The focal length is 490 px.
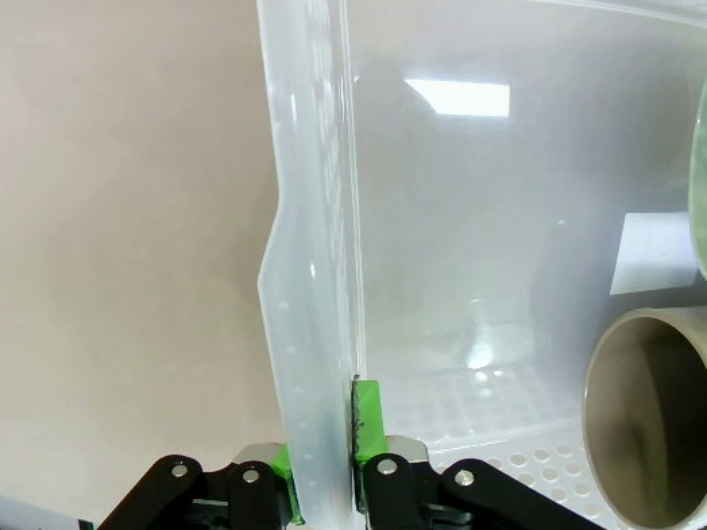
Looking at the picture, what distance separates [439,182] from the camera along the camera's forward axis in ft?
0.604

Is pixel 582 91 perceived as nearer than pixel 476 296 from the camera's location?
Yes

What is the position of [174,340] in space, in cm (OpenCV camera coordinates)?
(-8.5, 3.6, 22.0)

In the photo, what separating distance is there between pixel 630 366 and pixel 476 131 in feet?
0.430

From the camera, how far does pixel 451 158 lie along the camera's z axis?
180 mm

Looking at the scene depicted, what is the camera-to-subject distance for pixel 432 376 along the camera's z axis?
22.5 cm

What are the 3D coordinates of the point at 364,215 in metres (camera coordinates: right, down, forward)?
(0.005, -0.019, 0.189)

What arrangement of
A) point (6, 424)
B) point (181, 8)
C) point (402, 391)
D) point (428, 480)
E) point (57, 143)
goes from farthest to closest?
point (6, 424), point (402, 391), point (57, 143), point (181, 8), point (428, 480)

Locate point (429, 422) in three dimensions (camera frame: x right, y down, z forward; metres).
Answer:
(0.039, 0.080, 0.237)

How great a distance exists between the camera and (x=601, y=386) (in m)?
0.205

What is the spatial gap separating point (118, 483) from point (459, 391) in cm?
23.3

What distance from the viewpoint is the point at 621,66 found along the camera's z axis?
0.159 meters

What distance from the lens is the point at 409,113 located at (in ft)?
0.564

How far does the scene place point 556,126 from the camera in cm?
17.3

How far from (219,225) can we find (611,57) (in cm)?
17.0

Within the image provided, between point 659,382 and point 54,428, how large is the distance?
344 millimetres

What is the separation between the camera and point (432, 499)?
9.7 cm

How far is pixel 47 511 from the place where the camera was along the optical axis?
31.4 cm

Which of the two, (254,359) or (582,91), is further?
(254,359)

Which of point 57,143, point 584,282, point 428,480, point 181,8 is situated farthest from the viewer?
point 584,282

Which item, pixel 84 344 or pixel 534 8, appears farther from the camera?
pixel 84 344

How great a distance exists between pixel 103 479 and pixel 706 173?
14.91 inches

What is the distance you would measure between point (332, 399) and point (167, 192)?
0.122m
